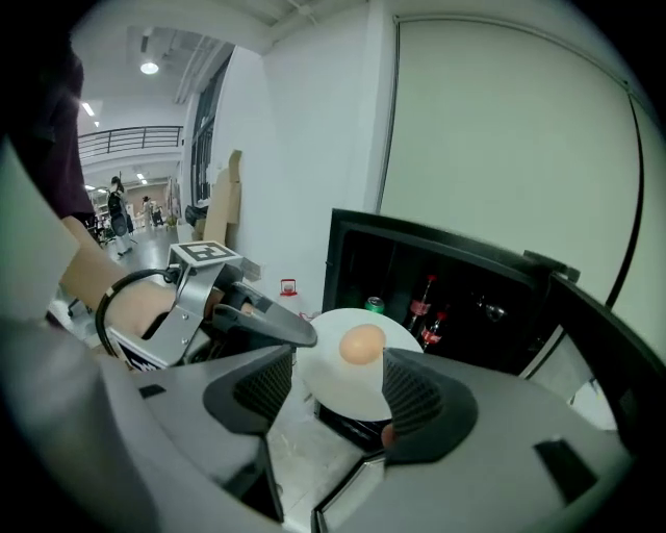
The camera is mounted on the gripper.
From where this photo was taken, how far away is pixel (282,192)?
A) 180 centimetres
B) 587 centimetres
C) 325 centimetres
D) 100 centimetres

D)

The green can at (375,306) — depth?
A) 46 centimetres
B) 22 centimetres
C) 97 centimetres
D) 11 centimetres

A)

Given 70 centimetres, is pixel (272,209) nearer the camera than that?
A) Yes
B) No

B)

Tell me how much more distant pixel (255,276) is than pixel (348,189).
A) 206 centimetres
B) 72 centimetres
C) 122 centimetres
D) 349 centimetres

B)

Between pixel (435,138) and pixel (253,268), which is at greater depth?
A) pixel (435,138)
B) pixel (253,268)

B)

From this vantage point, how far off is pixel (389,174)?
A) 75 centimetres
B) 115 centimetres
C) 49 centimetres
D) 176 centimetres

A)

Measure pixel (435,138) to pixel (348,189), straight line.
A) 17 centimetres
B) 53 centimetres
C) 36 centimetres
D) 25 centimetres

B)

